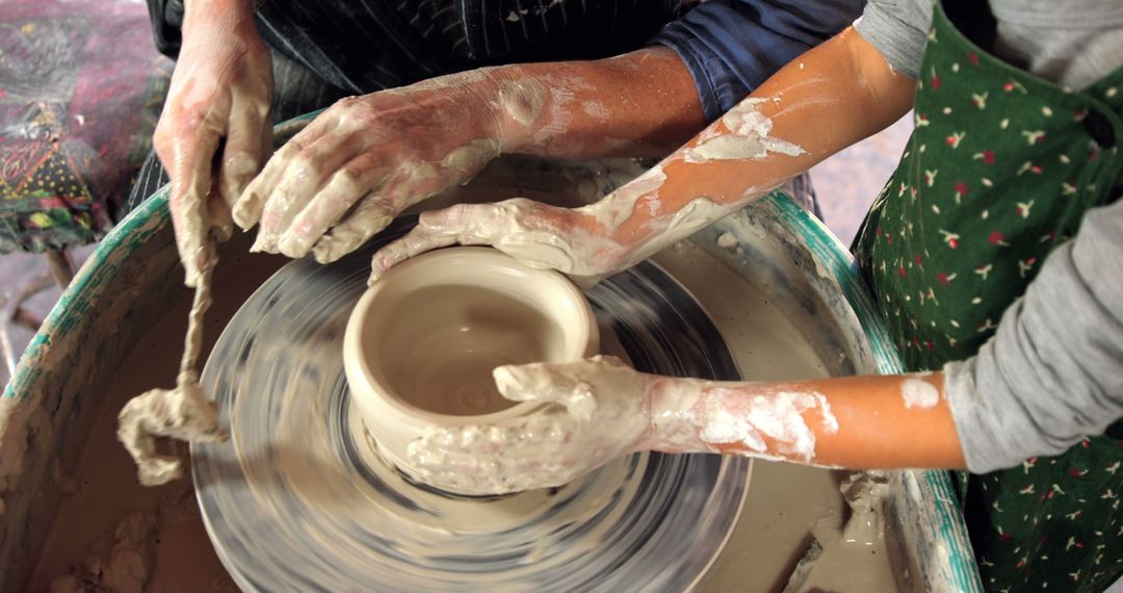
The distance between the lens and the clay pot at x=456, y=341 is 83.1 centimeters.
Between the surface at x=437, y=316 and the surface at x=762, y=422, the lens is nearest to the surface at x=762, y=422.
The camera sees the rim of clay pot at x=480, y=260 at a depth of 78.6 centimeters.
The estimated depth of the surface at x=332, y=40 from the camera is 97.7 centimeters.
